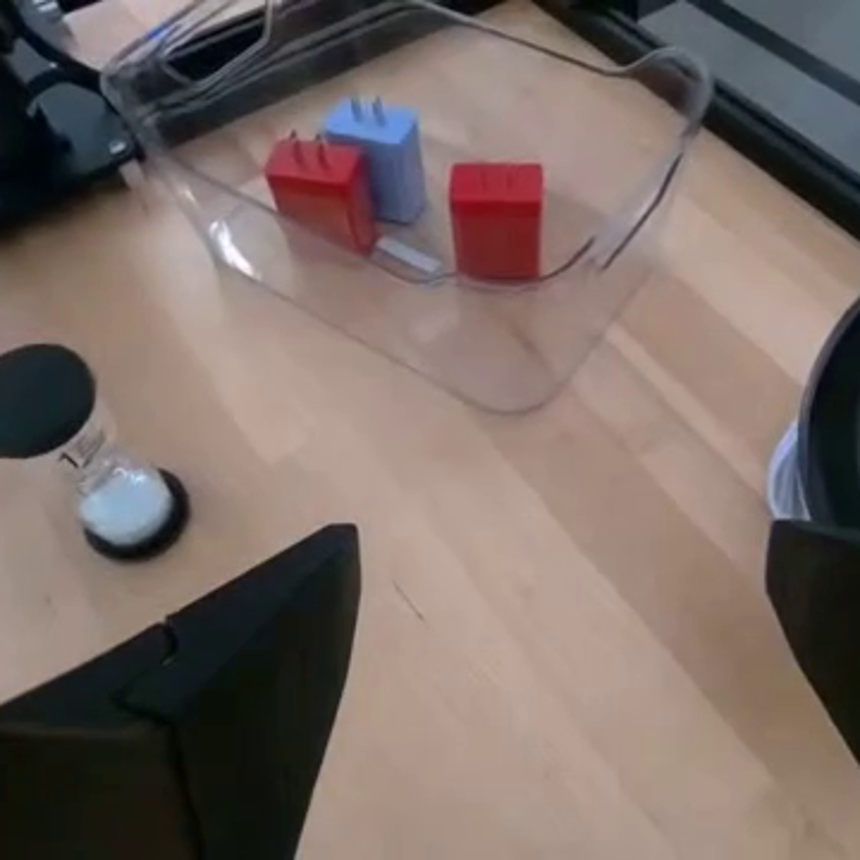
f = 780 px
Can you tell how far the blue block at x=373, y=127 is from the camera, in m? Maybe 0.404 metres.
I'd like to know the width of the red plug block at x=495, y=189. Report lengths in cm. Probably around 4.4 centimetres.
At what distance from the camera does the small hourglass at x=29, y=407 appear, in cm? 26.8 centimetres or so.
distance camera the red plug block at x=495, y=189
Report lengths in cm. 37.6 centimetres or so.
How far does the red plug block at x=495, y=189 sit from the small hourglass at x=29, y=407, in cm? Around 22.3 centimetres.
